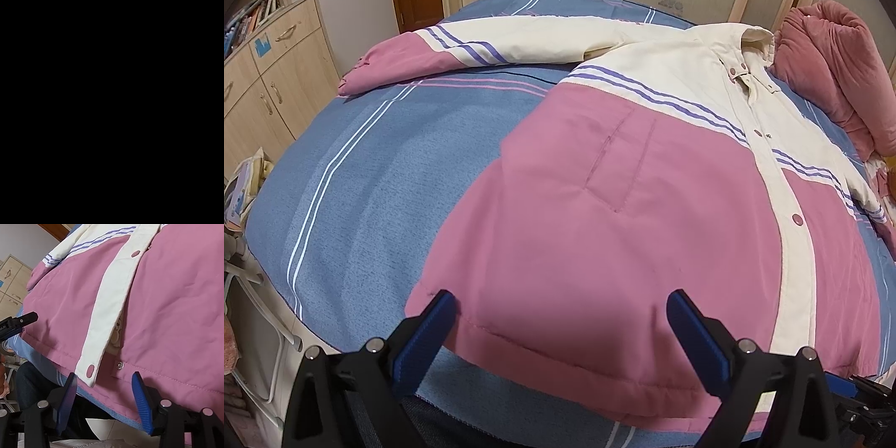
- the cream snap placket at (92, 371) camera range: 15.4 centimeters
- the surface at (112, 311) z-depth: 16.2 centimeters
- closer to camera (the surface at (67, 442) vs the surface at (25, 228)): the surface at (67, 442)
